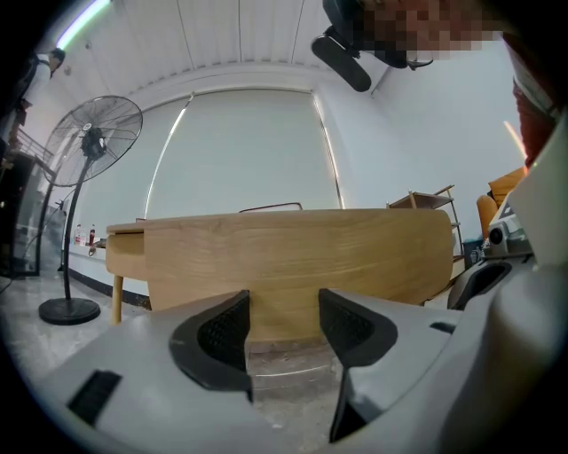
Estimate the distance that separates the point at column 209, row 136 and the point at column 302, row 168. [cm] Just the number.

100.5

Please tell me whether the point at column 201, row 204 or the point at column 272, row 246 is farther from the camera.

point at column 201, row 204

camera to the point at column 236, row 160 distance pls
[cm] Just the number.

108.0

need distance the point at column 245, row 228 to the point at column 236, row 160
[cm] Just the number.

118.5

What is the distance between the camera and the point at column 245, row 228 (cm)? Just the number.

12.4

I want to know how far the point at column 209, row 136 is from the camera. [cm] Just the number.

110.8

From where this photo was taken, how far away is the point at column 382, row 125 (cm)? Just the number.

124.0

